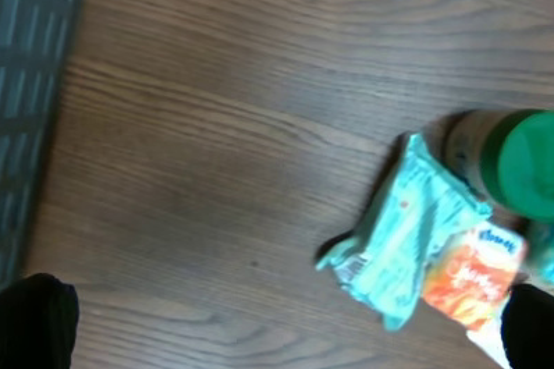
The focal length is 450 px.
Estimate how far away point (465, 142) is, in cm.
30.4
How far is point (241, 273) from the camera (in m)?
0.346
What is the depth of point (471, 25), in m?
0.339
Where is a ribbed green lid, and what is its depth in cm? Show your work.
Position in the image: (542, 152)
Edges: (543, 112), (543, 220)
Span in the image = 220 - 112 = 108 px
True span ~ 6.4 cm
Distance from the camera = focal length * true span / span in the image = 450 * 6.4 / 108 = 26.7 cm
